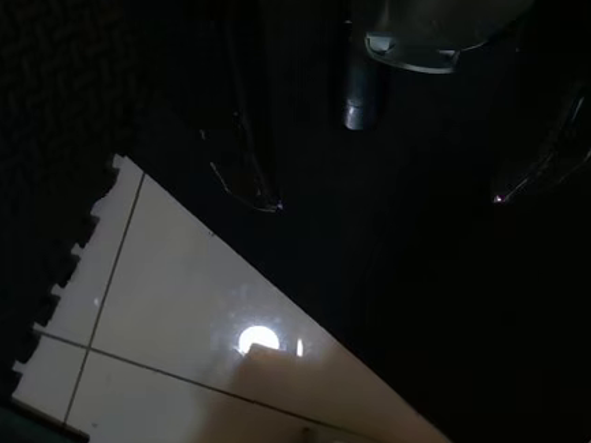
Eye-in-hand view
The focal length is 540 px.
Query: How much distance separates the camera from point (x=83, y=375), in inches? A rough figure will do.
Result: 26 inches
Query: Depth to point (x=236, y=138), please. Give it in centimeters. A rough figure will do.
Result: 8 centimeters
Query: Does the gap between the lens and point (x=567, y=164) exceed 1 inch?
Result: Yep
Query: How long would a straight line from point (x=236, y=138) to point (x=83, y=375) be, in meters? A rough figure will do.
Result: 0.65 meters
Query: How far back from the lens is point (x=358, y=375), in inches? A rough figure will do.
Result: 26 inches
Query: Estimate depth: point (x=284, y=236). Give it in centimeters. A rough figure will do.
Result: 64 centimeters
